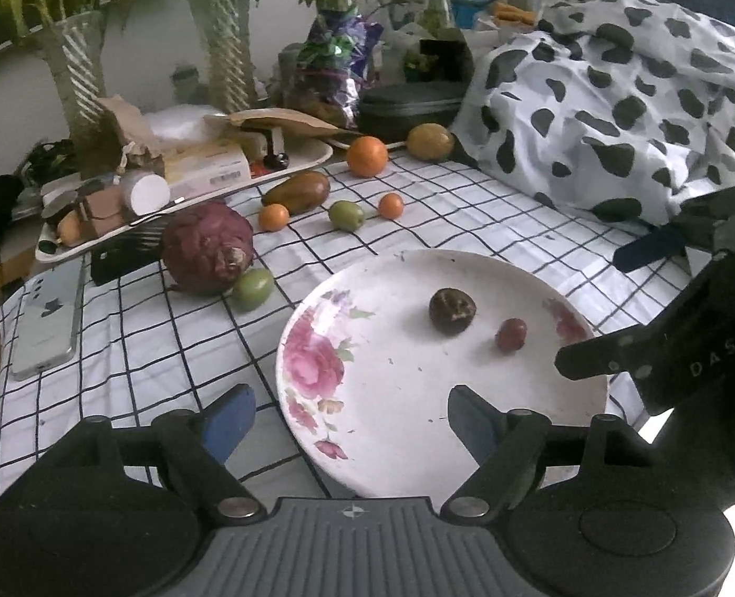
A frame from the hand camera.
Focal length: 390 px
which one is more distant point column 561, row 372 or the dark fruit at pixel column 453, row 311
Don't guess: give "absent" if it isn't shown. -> the dark fruit at pixel column 453, row 311
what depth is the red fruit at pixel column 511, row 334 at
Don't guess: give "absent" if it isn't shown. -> approximately 25 cm
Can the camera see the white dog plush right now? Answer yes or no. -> no
